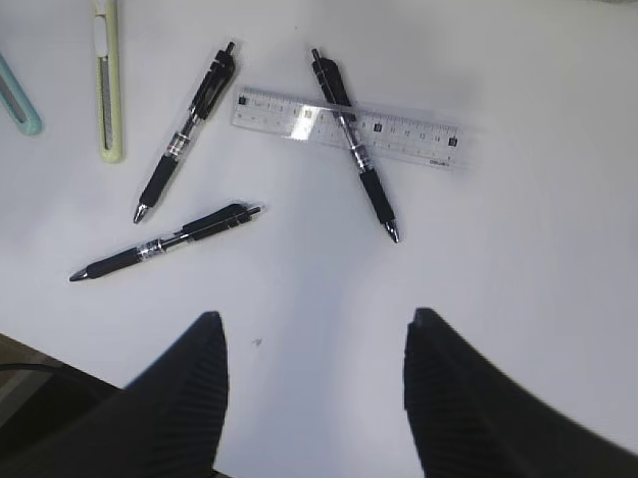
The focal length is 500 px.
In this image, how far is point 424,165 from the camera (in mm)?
346

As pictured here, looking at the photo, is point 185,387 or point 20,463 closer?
point 20,463

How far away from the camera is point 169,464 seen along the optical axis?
0.252ft

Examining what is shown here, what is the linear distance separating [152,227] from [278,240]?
0.094m

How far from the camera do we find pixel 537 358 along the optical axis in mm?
345

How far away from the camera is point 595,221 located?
33.8 centimetres

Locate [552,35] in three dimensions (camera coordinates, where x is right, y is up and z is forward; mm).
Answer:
(158, 138, 336)

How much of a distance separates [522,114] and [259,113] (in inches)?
7.13

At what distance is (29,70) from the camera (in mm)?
373

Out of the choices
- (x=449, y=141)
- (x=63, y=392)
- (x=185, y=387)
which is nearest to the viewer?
(x=185, y=387)

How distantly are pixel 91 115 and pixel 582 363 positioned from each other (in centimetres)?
38.7

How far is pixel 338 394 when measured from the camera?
1.182 feet

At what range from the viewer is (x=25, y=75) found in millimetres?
373

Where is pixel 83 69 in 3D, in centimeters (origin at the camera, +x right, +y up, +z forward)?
(-17.4, 12.5, 36.9)

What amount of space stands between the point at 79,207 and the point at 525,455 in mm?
373

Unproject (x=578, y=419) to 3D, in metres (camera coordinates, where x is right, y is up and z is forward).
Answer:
(0.174, -0.121, 0.344)

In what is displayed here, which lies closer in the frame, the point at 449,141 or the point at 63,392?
the point at 449,141

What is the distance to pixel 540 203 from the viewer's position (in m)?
0.341

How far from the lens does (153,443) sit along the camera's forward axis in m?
0.069

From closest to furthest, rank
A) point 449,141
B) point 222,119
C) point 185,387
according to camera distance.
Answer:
point 185,387 → point 449,141 → point 222,119

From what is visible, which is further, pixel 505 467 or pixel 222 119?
pixel 222 119

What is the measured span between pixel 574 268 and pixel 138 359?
31.4cm

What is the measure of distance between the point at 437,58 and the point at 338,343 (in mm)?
211
